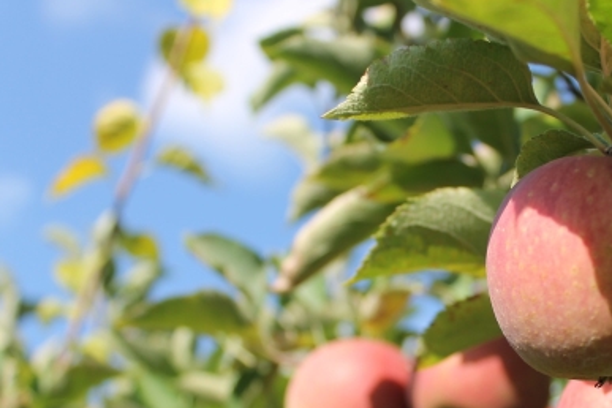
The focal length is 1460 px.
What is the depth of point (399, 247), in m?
0.54
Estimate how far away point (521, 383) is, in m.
0.74
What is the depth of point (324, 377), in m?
0.83
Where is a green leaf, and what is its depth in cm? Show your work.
Pixel: (440, 81)
Endpoints: (324, 114), (528, 70)
Apparent size = √((528 − 324)² + (114 − 70)²) = 209 px
Actual size ≈ 6.5 cm
Distance = focal length × actual size ÷ apparent size = 1460 × 6.5 ÷ 209 = 45.4 cm
